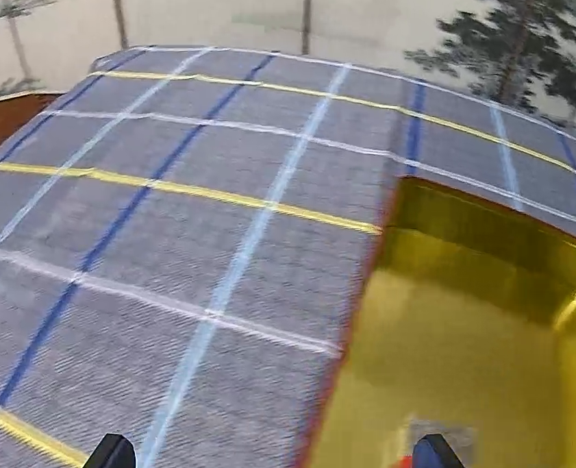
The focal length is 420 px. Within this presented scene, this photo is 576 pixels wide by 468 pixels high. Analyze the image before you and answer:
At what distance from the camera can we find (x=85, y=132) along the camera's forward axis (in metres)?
0.410

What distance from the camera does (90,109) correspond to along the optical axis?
0.451m

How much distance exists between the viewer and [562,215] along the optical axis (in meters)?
0.350

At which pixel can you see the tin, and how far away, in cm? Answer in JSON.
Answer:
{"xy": [516, 355], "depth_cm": 23.6}

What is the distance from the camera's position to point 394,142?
405mm

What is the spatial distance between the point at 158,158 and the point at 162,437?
25.5 centimetres

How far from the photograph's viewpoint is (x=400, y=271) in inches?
11.02

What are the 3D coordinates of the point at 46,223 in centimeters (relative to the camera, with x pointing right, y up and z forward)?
(-19.6, 1.7, 30.6)

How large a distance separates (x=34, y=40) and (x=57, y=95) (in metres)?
0.229

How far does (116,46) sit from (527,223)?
116.9 centimetres

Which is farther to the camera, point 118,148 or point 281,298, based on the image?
point 118,148

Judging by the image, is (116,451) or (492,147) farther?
(492,147)

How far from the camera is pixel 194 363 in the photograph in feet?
0.731

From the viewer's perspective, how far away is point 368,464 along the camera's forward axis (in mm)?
184

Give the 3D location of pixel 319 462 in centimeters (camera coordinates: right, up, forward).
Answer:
(1.6, -11.1, 18.5)

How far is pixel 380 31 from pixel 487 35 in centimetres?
25.3

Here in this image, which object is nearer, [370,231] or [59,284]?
[59,284]

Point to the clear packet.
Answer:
(458, 439)

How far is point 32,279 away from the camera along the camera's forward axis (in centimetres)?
26.3
